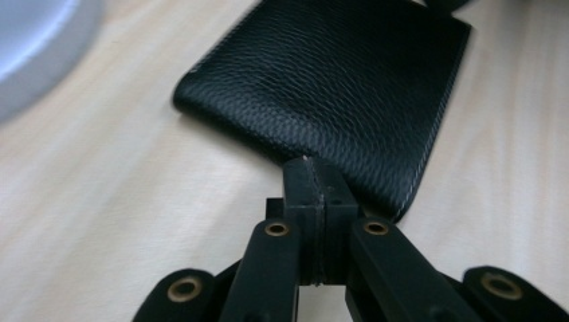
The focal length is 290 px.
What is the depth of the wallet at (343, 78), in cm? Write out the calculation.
True span ~ 10.0 cm
Edge pixels: (237, 24), (438, 127)
Apparent span = sqrt((438 - 237)**2 + (127 - 24)**2) = 226 px
Distance from the camera = focal length * true span / apparent span = 290 * 10.0 / 226 = 12.8 cm
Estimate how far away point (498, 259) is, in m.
0.112
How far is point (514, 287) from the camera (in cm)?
5.2
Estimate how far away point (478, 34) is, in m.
0.161
